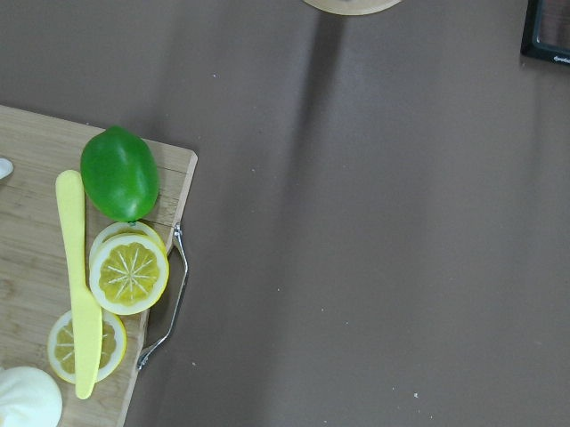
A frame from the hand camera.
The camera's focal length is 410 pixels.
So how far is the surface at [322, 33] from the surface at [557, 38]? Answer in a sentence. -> The segment joining the surface at [322, 33] and the surface at [557, 38] has a length of 20.6 cm.
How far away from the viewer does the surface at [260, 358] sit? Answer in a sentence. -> From the viewpoint of this photo, the surface at [260, 358] is 33.0 cm away.
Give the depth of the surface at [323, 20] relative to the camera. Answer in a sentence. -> The surface at [323, 20] appears at a camera distance of 37.2 cm.
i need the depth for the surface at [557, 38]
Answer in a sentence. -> Relative to the camera, the surface at [557, 38] sits at a depth of 36.0 cm.
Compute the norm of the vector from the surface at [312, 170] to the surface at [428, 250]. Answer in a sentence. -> Going straight from the surface at [312, 170] to the surface at [428, 250] covers 11.8 cm.
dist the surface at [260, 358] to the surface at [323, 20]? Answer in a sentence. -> The surface at [260, 358] and the surface at [323, 20] sit about 29.9 cm from each other.
